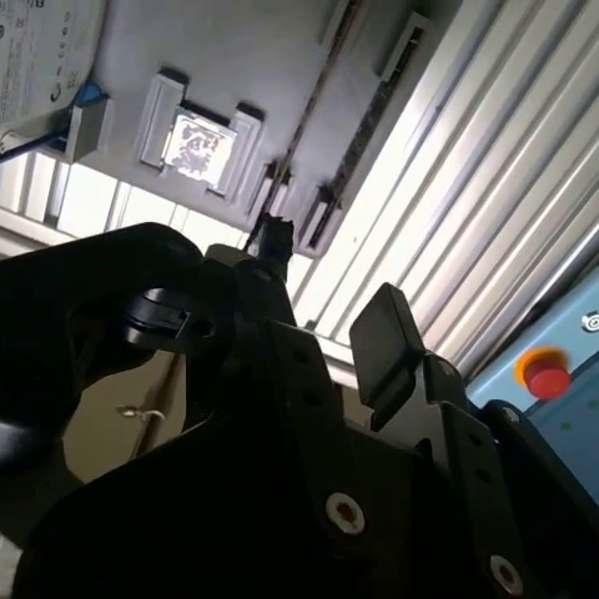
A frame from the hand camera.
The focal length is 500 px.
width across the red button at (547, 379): 2.9 cm
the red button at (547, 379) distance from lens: 34.0 cm
